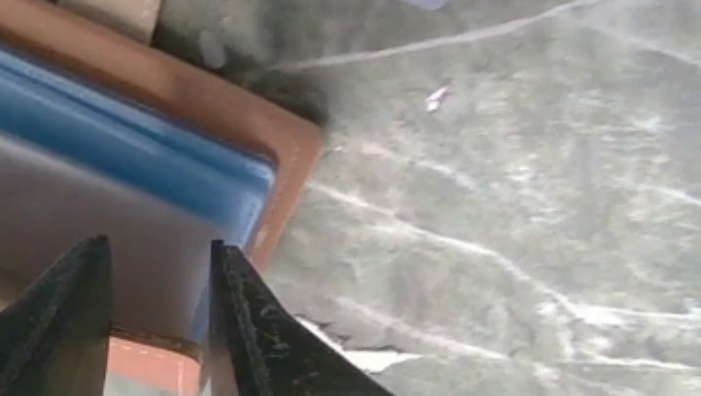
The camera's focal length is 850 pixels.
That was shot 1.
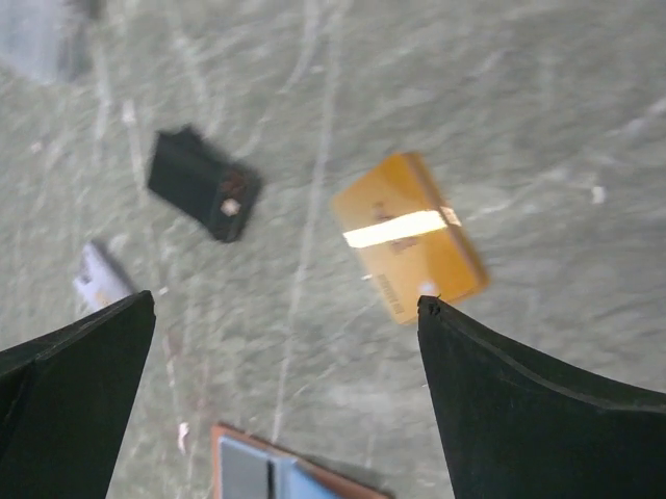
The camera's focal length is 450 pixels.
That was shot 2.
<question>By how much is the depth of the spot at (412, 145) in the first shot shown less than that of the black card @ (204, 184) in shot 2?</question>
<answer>0.160 metres</answer>
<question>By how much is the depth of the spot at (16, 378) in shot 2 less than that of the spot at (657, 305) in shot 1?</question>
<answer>0.115 metres</answer>
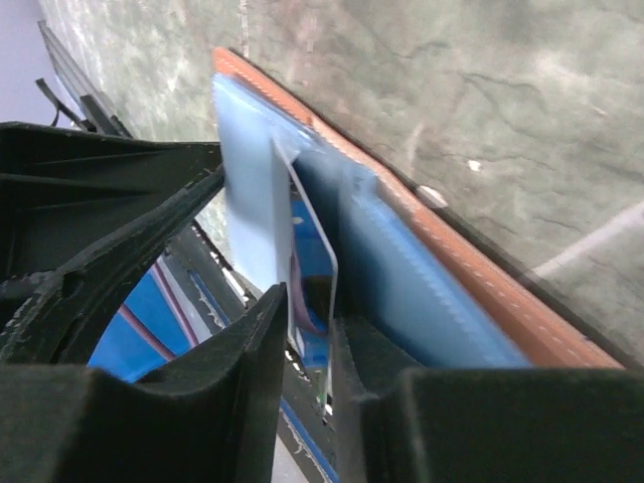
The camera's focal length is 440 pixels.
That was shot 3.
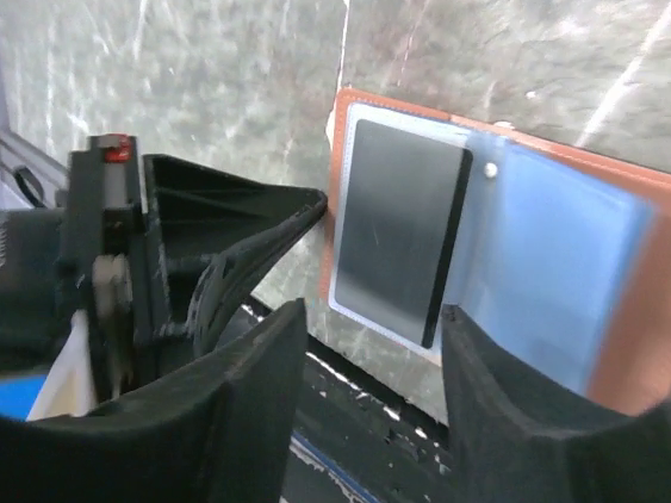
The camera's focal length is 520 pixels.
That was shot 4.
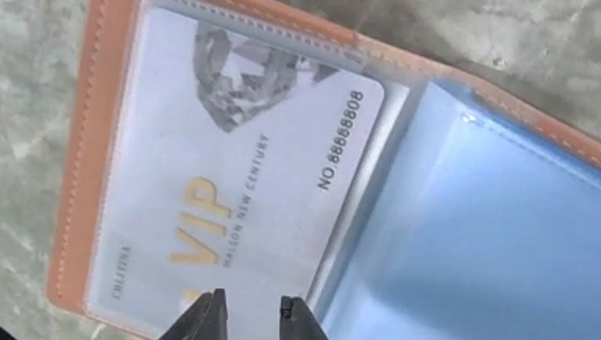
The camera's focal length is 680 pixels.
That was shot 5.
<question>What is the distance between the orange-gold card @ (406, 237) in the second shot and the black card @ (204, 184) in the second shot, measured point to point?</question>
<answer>0.166 metres</answer>
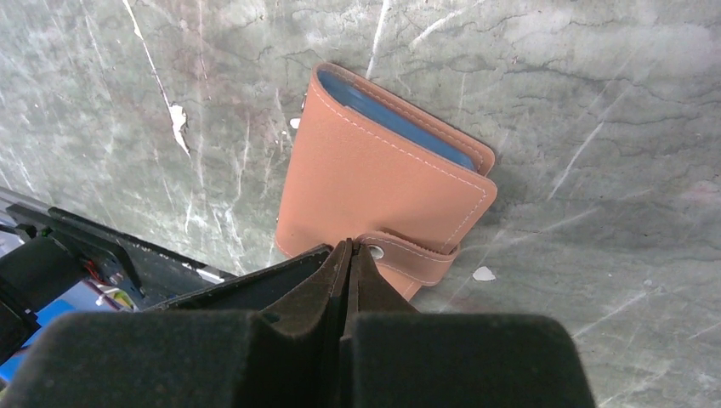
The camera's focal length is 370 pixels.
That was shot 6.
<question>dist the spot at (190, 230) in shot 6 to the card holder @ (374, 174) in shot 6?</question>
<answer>0.188 metres</answer>
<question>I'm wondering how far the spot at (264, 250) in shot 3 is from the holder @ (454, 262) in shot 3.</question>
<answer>0.091 metres</answer>
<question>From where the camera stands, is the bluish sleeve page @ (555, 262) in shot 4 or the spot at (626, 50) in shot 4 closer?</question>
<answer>The spot at (626, 50) in shot 4</answer>
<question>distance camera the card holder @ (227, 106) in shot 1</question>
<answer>0.173 metres</answer>
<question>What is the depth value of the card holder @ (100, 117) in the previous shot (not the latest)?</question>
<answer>0.163 metres</answer>
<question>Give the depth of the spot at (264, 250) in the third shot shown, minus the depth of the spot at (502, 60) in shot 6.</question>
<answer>0.057 metres</answer>
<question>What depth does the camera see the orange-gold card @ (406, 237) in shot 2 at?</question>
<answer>0.259 metres</answer>
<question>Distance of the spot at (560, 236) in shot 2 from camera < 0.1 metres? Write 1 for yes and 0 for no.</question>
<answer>0</answer>
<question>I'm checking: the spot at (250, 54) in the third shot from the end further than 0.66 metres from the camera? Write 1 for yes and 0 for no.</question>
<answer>0</answer>
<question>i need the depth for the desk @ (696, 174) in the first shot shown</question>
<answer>0.171 metres</answer>
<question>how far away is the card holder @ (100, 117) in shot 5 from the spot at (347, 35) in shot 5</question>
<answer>0.062 metres</answer>
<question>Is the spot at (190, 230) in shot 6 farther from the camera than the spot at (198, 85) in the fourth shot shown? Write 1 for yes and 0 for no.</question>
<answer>0</answer>
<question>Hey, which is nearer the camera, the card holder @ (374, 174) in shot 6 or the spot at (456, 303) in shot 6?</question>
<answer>The card holder @ (374, 174) in shot 6</answer>
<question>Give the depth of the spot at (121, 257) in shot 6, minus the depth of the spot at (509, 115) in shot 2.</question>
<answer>0.112 metres</answer>
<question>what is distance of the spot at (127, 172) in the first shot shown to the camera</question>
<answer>0.176 metres</answer>
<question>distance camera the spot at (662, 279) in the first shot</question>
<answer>0.186 metres</answer>
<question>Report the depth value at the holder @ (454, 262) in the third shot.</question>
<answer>0.093 metres</answer>
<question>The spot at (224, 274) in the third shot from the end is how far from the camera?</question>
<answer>0.189 metres</answer>
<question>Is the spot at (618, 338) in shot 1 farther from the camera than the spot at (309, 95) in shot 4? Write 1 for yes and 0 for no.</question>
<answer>0</answer>
